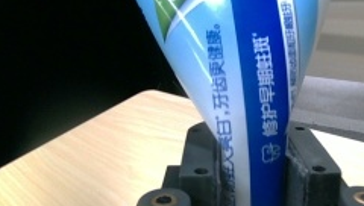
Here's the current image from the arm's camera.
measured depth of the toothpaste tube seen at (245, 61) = 3.1 inches
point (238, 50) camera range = 3.1 inches
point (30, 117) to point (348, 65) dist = 48.2 inches
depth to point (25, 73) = 46.5 inches
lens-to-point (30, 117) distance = 48.0 inches
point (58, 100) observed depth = 50.4 inches
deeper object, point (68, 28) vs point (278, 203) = Point (68, 28)
